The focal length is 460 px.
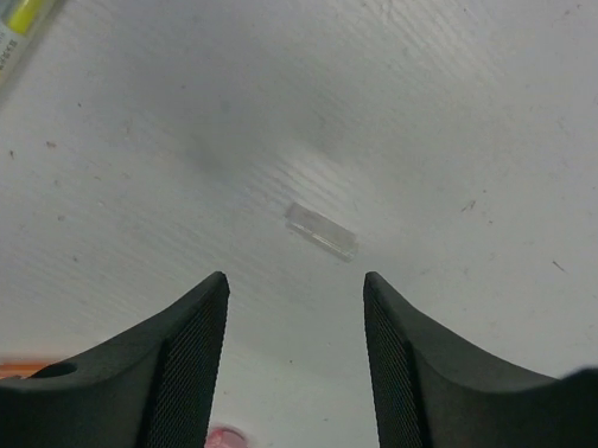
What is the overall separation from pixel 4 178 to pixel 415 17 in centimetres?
16.5

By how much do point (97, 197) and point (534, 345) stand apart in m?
0.229

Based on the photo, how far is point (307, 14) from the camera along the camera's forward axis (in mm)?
158

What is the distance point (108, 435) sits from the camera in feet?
0.208

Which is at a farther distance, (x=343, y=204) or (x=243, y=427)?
(x=243, y=427)

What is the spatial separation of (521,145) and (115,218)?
0.169m

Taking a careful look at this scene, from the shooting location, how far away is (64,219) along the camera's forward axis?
0.191 metres

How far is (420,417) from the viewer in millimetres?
72

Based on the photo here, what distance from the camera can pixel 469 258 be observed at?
213 millimetres

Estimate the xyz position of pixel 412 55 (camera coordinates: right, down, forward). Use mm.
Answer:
(41, -61, 166)

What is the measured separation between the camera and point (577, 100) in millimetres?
178

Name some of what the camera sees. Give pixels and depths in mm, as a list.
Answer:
- bench [497,97]: 176 mm
- yellow pen [11,26]: 152 mm

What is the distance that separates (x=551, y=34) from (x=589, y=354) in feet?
0.593

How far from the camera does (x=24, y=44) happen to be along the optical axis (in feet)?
0.514

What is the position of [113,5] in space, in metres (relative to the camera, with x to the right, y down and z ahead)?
(-0.061, -0.072, 0.154)

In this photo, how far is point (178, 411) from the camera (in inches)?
3.70

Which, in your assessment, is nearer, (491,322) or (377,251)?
(377,251)

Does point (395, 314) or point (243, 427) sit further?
point (243, 427)
